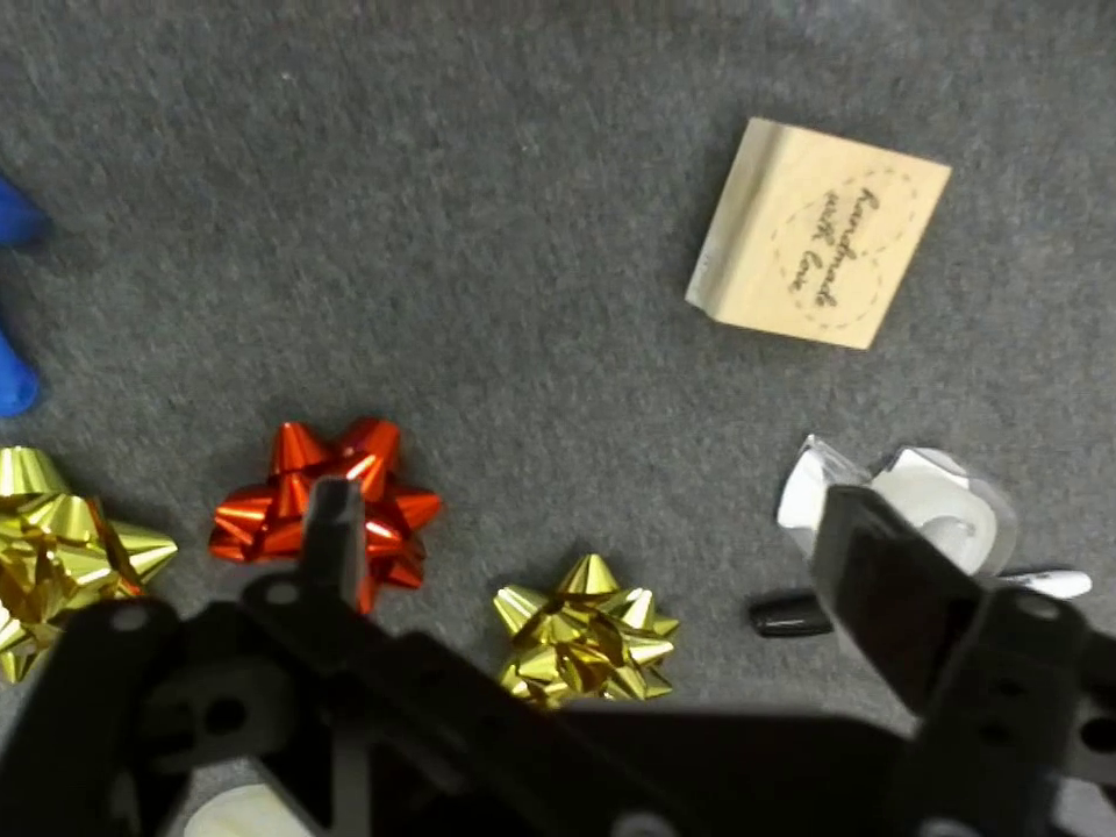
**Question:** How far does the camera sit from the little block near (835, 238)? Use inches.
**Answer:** 8.8 inches

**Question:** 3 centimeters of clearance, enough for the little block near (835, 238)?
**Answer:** no

